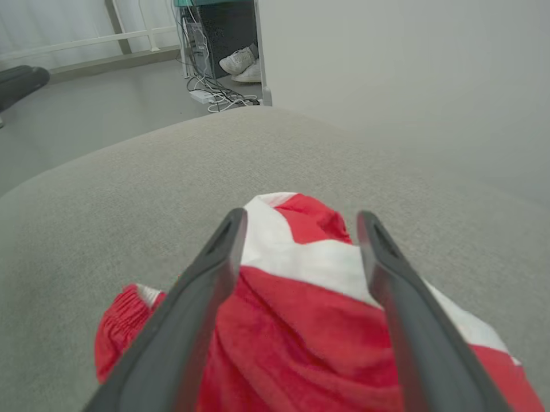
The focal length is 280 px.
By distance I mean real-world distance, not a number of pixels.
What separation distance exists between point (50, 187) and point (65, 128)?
5.150ft

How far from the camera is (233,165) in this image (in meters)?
0.356

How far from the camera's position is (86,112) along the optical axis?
1.852m

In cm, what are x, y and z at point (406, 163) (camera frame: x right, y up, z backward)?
(16.9, 5.5, -34.5)

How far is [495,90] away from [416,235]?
423mm

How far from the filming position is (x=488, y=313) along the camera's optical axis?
16.9 centimetres

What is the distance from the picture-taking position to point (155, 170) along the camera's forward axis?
36.8 cm

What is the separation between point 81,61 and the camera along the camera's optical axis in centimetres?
241.6

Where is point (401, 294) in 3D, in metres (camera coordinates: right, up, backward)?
(0.033, -0.024, -0.071)

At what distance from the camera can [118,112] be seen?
1.790 metres

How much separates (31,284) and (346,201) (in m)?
0.292

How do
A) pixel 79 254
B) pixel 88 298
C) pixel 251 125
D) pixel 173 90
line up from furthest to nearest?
pixel 173 90, pixel 251 125, pixel 79 254, pixel 88 298

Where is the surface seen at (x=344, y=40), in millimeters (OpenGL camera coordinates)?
(172, 416, -679)

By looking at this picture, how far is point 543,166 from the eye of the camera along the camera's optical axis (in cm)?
43.7

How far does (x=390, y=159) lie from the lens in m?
0.353

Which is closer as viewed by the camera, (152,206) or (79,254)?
(79,254)

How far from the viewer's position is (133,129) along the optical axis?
1.562m

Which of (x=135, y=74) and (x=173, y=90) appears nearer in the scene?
(x=173, y=90)

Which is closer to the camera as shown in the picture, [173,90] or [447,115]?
[447,115]

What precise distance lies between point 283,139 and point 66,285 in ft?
0.971

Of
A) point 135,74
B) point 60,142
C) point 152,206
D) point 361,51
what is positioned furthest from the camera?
point 135,74

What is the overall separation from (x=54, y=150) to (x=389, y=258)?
5.513 ft

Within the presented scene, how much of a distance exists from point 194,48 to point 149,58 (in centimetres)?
101.2
